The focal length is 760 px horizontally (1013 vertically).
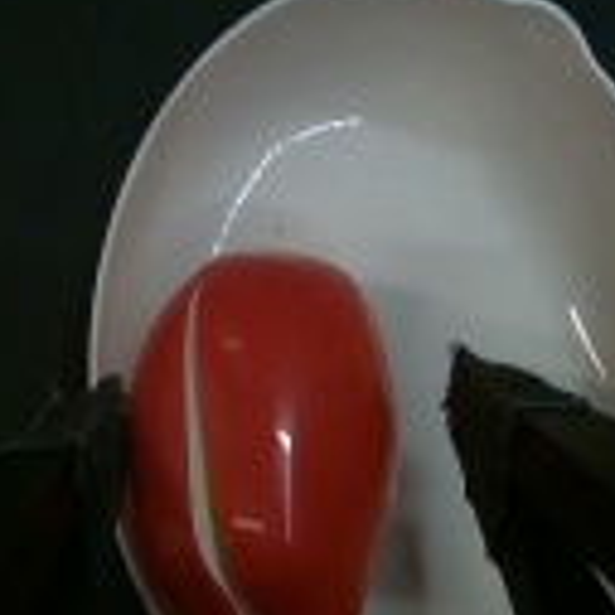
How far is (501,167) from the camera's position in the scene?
16.6 centimetres

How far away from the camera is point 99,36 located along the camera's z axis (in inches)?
6.63

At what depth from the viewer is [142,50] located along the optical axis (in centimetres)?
16.9

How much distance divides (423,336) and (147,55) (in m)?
0.076

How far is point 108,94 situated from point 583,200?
10.3cm

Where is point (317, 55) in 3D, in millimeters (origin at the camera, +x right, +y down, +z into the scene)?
(2, -39, 159)

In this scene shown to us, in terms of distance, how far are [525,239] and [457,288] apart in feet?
0.054

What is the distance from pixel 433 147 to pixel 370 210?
17 millimetres

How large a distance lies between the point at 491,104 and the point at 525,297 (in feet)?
0.103

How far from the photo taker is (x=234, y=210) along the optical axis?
0.528ft

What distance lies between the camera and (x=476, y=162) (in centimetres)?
16.6

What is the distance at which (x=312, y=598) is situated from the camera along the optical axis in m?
0.119

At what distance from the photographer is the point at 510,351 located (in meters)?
0.162

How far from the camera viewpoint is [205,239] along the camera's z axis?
6.23 inches

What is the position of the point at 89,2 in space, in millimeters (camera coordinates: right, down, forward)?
(-50, -52, 170)

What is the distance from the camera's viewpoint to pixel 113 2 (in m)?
0.170

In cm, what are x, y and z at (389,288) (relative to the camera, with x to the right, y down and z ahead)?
(1.7, -0.3, 16.3)
